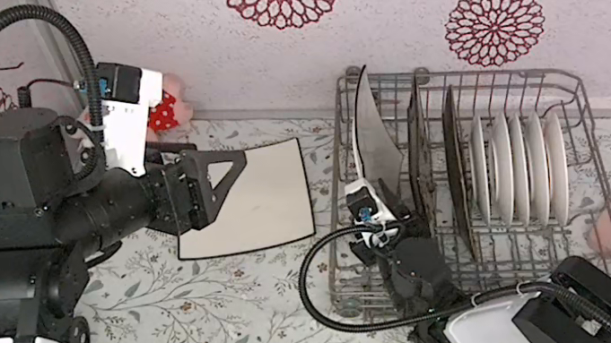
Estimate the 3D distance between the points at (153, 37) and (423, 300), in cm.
68.0
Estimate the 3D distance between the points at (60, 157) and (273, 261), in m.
0.57
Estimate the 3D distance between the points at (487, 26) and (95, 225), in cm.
80.2
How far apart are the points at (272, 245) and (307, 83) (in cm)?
34.5
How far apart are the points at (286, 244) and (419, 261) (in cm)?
32.5
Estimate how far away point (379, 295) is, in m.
0.99
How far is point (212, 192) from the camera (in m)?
0.60
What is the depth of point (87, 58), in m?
0.51
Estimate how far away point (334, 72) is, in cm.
121.3
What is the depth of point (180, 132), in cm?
120.2
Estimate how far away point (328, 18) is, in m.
1.12
